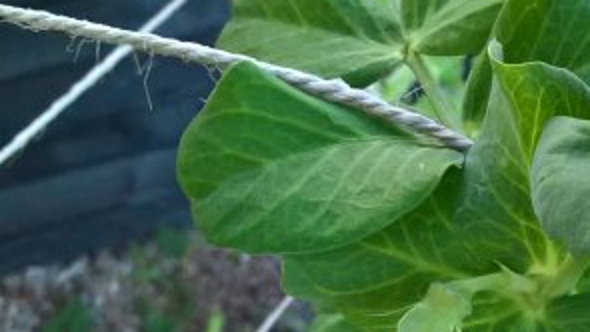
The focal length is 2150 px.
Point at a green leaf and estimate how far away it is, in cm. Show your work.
Location: (297, 169)
Edges: (181, 155), (437, 183)
Apparent span = √((437 − 181)² + (183 − 155)²) = 258 px
True span ≈ 4.3 cm
Depth = focal length × true span ÷ apparent span = 2150 × 4.3 ÷ 258 = 35.8 cm
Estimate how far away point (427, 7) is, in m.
0.408
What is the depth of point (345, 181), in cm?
35.4
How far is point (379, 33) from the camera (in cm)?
41.2
